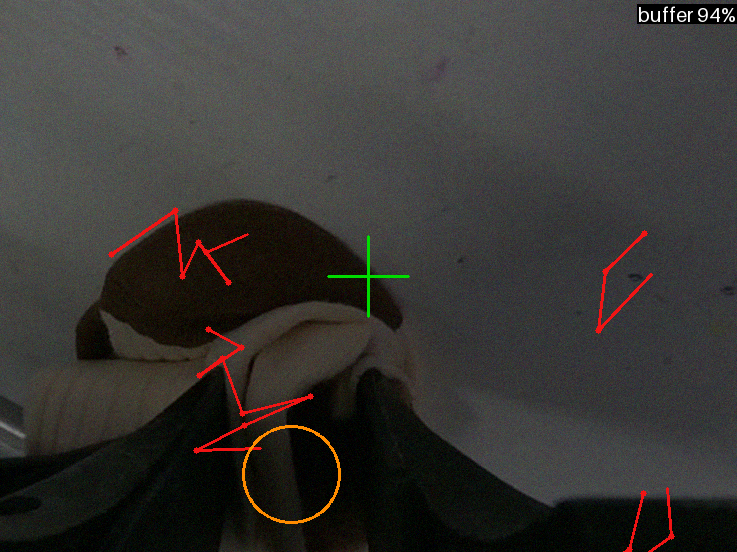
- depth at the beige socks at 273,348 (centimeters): 13.3
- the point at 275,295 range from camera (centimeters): 13.7
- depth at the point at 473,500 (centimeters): 7.8
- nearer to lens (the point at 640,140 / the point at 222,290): point at 640,140
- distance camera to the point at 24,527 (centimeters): 6.0
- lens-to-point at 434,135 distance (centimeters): 11.5
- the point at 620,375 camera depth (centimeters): 13.9
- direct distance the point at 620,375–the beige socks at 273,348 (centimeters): 7.1
